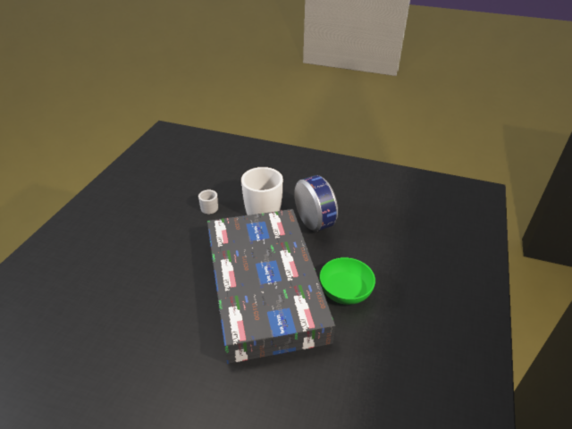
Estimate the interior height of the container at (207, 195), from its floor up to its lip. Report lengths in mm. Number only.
24
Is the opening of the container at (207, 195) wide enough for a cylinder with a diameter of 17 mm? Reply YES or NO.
YES
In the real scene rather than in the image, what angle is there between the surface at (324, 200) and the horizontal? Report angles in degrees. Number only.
47
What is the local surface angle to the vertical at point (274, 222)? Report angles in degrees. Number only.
90
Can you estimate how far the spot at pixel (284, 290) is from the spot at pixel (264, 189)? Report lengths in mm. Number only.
238
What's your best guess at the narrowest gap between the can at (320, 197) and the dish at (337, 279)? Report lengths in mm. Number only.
64
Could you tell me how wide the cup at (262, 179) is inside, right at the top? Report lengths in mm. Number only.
59
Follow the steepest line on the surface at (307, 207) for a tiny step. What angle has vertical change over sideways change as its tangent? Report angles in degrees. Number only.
90
